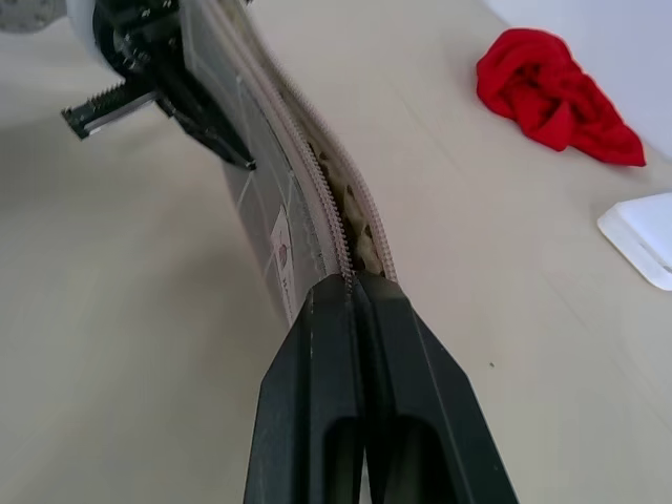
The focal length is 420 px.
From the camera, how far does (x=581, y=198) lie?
0.447m

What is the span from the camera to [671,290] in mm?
382

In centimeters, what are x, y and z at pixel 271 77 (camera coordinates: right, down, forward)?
(-1.8, -5.3, 12.5)

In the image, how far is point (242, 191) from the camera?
0.603 ft

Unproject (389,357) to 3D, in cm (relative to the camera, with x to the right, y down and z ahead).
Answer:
(0.9, 1.6, 6.3)

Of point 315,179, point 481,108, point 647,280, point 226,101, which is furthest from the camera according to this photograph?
point 481,108

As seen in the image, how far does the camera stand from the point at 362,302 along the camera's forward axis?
7.6cm

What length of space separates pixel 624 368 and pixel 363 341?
318mm

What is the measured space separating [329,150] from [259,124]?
26 millimetres

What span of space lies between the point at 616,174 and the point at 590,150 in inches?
1.70

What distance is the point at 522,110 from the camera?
50.7cm

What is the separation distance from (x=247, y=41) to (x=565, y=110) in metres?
0.491

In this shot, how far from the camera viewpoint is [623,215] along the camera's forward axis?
40.6 cm

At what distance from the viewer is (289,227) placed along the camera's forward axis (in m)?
0.120

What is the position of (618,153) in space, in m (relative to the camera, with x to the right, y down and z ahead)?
(0.366, -0.125, 0.520)

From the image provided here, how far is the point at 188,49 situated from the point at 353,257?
135mm

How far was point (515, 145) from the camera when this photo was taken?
0.488 metres

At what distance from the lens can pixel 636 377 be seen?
0.297 m

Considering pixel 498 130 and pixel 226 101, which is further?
pixel 498 130

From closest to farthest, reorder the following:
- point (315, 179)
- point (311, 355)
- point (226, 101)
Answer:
point (311, 355) < point (315, 179) < point (226, 101)

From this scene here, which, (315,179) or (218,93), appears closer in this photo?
(315,179)
